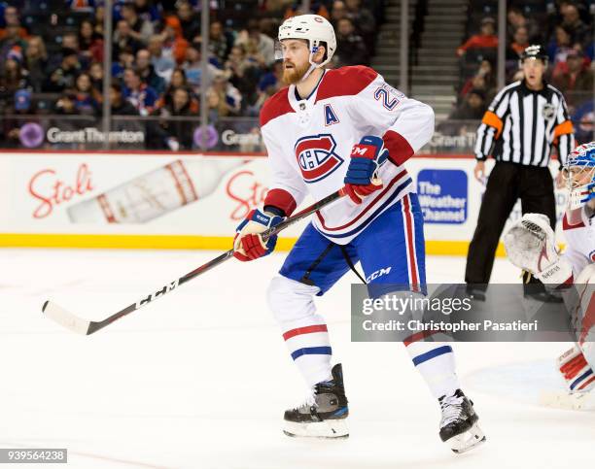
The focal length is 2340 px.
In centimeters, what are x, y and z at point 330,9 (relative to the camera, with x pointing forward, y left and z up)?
(1825, -25, 176)

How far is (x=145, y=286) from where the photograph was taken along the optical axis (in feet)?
41.3

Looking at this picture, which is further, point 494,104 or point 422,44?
point 422,44

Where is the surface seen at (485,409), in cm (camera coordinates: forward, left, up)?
(688, -55, -51)

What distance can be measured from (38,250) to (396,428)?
9966mm

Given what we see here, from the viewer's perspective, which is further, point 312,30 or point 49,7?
point 49,7

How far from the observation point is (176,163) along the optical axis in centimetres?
1637

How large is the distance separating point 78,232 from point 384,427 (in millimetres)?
10191

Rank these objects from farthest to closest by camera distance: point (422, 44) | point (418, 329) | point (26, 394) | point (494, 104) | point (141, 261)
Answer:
point (422, 44) → point (141, 261) → point (494, 104) → point (26, 394) → point (418, 329)

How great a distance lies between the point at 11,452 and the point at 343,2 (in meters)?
12.9

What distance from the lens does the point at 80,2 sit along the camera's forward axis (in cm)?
1969

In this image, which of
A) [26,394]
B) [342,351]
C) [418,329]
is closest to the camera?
[418,329]

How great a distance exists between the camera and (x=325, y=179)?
6.27 metres

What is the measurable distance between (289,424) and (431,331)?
692mm

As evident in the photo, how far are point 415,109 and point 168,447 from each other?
1.10 m

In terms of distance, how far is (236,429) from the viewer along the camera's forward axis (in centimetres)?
639

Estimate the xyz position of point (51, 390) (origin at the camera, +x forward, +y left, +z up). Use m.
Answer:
(7.41, 0.78, -0.50)

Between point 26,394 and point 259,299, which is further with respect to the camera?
point 259,299

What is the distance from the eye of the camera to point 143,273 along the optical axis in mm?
13703

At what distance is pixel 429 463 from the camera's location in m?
5.68

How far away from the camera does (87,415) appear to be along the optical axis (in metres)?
6.70

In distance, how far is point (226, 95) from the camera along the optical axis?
17031 millimetres

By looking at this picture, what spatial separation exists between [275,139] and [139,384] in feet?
4.83
